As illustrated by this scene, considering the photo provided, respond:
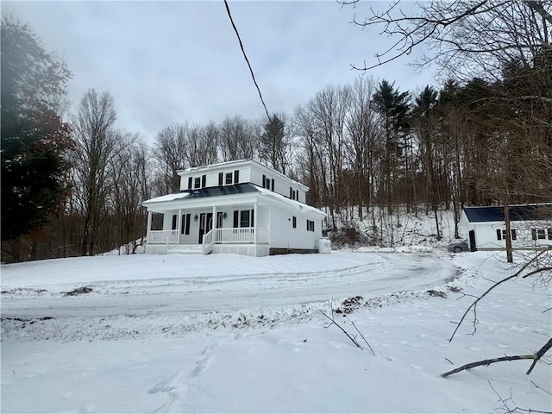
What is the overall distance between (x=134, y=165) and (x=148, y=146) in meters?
3.26

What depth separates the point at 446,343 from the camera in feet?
11.5

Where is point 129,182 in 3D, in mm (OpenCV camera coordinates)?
(-15436, -2596, 29203)

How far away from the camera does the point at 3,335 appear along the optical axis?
425 centimetres

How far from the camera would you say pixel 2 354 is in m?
3.39

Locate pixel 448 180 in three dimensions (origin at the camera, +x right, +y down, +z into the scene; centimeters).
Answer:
(1740, -265, 2783)

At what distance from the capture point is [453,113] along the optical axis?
12.3 meters

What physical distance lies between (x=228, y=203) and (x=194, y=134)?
71.3ft

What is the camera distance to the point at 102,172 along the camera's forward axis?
22547 mm

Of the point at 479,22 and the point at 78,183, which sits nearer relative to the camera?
the point at 479,22

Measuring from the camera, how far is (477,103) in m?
4.44

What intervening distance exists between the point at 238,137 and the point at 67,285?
88.6 feet

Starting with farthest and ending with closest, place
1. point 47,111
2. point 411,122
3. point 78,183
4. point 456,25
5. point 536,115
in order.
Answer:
point 411,122 > point 78,183 > point 47,111 > point 536,115 > point 456,25

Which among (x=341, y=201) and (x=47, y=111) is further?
(x=341, y=201)

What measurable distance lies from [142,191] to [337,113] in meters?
23.4

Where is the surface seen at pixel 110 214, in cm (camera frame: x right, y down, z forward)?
(-1861, 83, 3116)

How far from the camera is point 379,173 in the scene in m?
29.6

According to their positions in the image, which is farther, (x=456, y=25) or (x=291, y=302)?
(x=291, y=302)

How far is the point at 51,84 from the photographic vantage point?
4.33 m

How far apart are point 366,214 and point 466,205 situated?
937 centimetres

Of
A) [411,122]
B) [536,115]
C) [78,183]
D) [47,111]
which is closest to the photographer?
[536,115]

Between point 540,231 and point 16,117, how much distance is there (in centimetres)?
831

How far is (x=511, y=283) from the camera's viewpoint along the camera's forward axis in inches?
344
